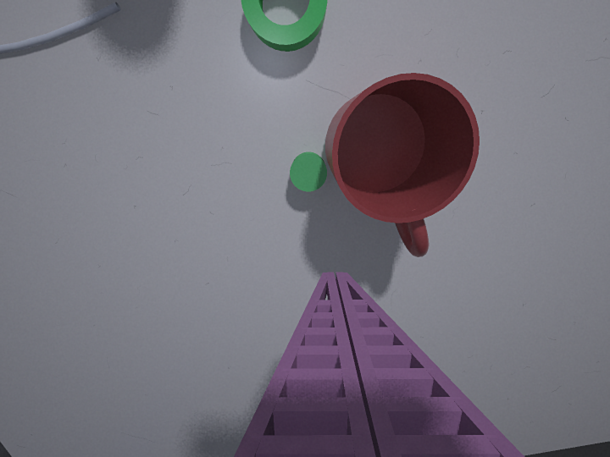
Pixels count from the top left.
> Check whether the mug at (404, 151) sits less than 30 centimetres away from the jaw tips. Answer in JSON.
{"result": true}
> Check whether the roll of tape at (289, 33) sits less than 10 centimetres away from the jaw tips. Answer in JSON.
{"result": false}
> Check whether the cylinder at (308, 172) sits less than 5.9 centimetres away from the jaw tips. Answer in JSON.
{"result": false}
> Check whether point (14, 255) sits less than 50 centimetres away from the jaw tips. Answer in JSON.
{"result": true}
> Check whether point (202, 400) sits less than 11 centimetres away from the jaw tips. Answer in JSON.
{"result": false}
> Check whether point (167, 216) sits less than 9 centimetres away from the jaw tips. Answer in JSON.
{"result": false}
